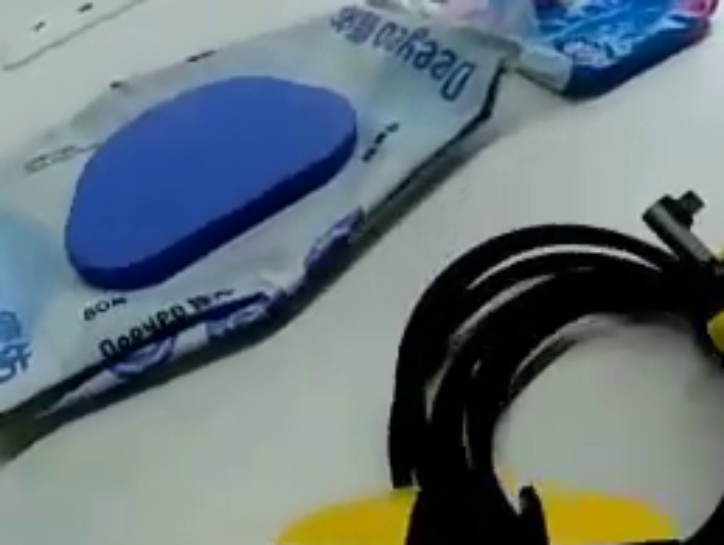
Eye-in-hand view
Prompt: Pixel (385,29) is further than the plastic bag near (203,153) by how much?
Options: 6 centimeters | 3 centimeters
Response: 3 centimeters

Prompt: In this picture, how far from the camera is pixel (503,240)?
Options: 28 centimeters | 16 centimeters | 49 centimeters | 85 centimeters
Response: 16 centimeters

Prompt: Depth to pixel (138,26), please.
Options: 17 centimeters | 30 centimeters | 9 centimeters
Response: 30 centimeters

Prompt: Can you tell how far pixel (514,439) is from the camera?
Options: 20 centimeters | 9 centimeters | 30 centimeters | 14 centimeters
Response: 14 centimeters

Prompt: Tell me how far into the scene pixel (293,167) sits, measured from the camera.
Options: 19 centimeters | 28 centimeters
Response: 19 centimeters

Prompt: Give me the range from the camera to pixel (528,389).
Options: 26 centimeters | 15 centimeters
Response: 15 centimeters

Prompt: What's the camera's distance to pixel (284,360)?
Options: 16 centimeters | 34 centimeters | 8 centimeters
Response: 16 centimeters

